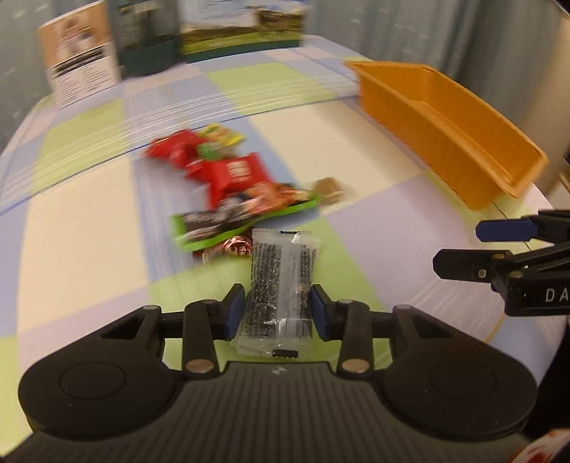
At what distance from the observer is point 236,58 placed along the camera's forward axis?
1.487 feet

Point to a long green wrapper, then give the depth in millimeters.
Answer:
(242,217), 180 millimeters

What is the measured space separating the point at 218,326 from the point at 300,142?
0.23 metres

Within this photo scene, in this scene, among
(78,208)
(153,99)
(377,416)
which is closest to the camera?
(377,416)

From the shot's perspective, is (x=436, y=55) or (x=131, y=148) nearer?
(x=131, y=148)

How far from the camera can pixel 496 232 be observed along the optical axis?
151 millimetres

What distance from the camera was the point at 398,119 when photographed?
278mm

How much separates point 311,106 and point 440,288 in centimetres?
27.6

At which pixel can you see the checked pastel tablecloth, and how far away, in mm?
[82,228], 201 mm

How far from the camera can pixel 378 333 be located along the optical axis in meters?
0.09

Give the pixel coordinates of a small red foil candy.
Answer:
(232,248)

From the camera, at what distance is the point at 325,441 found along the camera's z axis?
0.122 ft

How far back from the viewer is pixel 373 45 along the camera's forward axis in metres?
0.88

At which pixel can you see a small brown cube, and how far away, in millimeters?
[330, 187], 230 millimeters

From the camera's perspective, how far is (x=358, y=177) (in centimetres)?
25.4

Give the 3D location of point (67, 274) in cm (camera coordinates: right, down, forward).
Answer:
(-18.0, 4.2, 17.2)

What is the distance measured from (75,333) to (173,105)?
312 millimetres

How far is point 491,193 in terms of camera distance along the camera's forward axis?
19.4 cm

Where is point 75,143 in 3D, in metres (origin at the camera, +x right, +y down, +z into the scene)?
(-0.282, -0.114, 0.278)

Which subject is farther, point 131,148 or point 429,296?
point 131,148

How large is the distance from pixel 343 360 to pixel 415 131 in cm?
28.0
